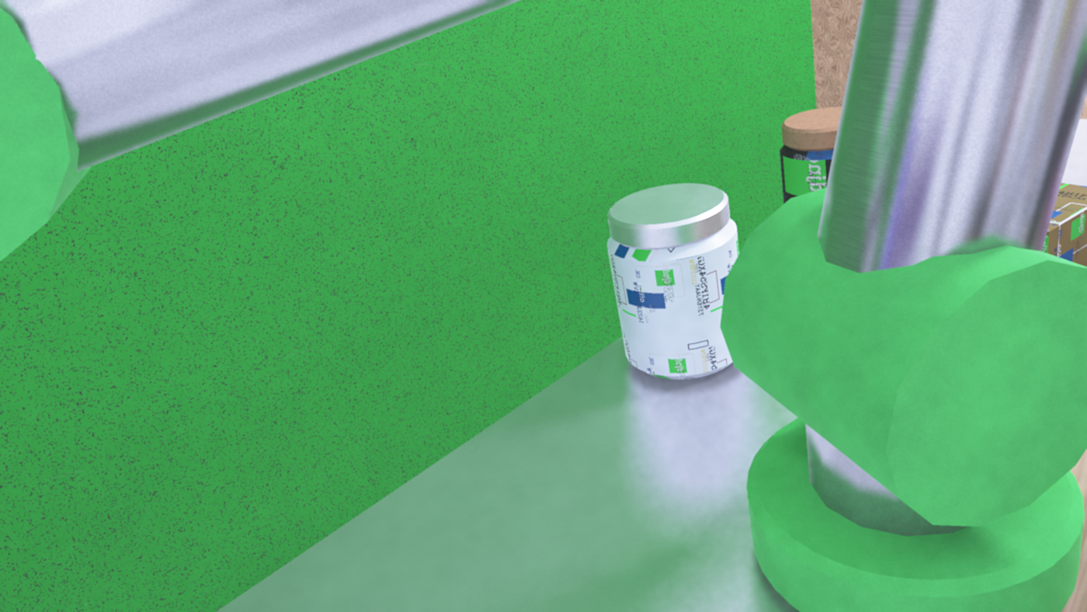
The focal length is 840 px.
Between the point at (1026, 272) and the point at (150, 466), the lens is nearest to the point at (1026, 272).
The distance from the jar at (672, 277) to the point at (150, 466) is 13in.
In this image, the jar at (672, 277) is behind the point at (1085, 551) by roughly 5in.
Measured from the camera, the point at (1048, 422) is 11in away.
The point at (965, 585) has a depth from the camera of 11in.
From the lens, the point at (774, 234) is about 13in away.
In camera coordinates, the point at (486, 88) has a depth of 25in.
